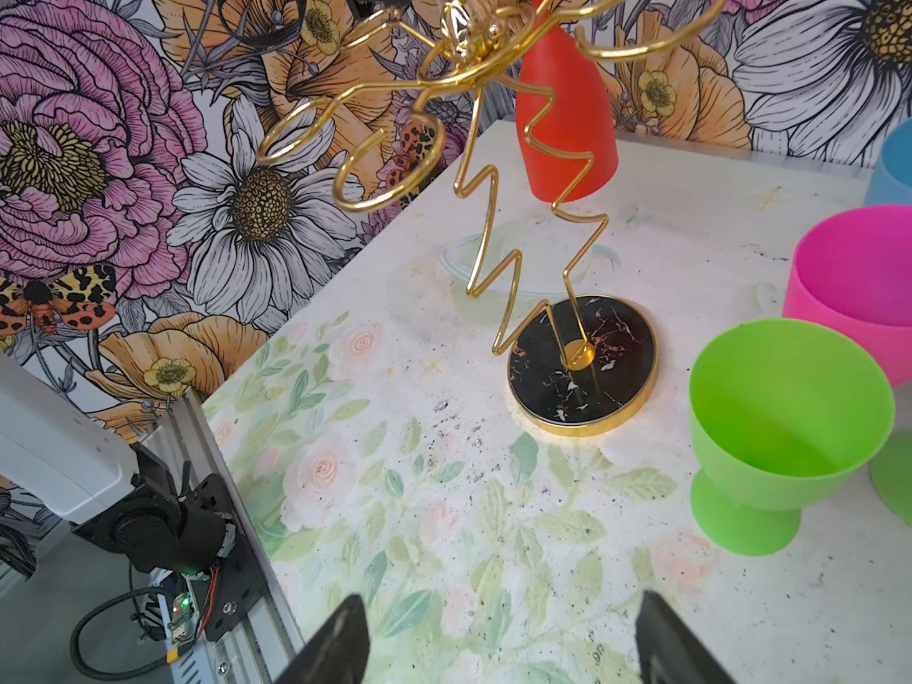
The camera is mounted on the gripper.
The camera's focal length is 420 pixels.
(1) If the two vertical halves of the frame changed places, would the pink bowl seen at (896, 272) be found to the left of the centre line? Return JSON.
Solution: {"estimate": "yes"}
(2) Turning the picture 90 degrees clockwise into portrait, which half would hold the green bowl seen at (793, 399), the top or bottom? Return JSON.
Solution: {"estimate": "bottom"}
